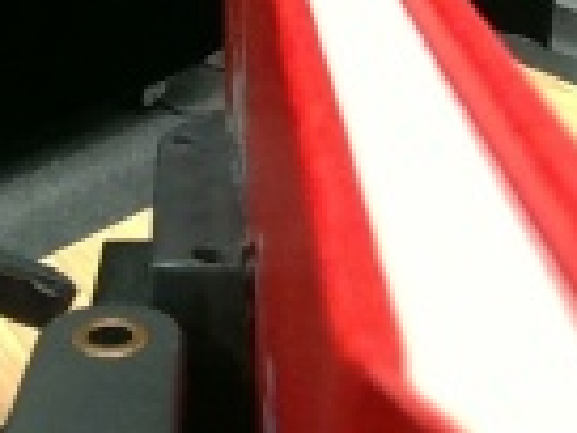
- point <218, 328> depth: 9.3 centimeters
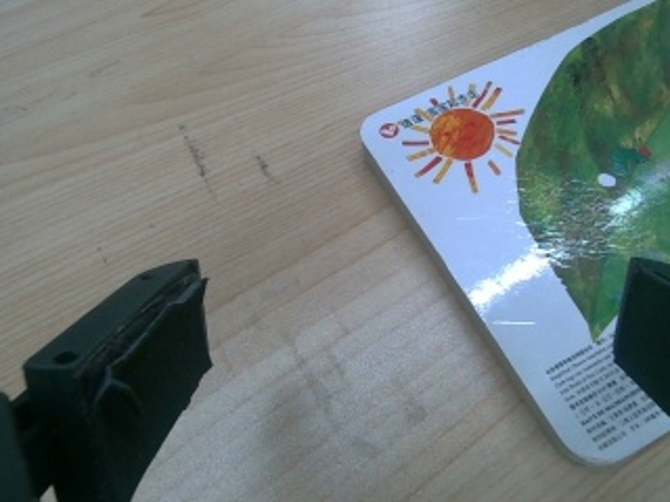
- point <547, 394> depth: 11.4 centimeters
